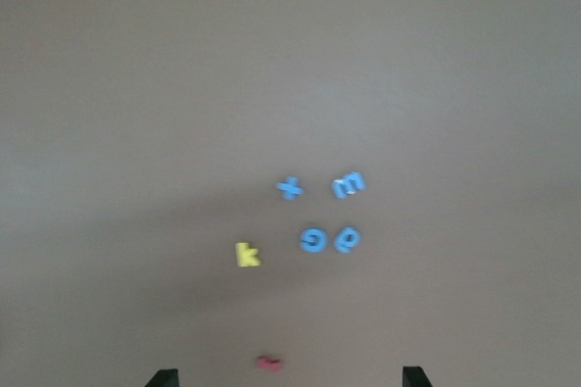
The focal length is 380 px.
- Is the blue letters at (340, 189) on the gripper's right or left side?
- Right.
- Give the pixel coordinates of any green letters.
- This photo doesn't show any green letters.
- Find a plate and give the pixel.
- I don't see a plate.
